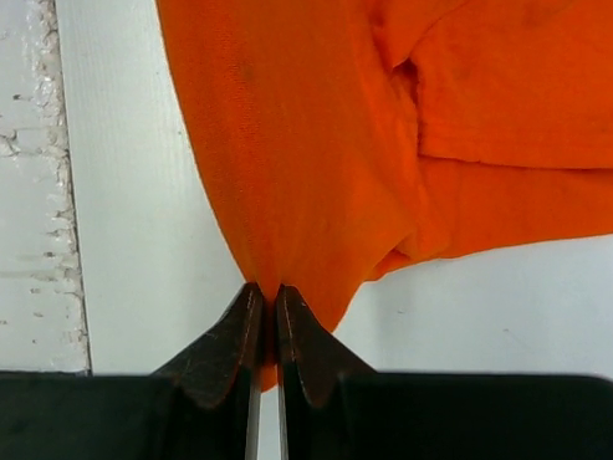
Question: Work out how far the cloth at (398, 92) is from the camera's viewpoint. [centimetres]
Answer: roughly 28.7 centimetres

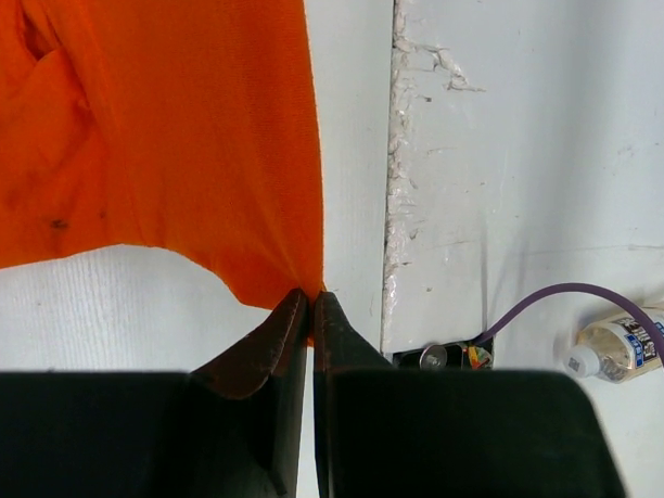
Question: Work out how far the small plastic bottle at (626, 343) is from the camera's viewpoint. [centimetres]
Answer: roughly 41.0 centimetres

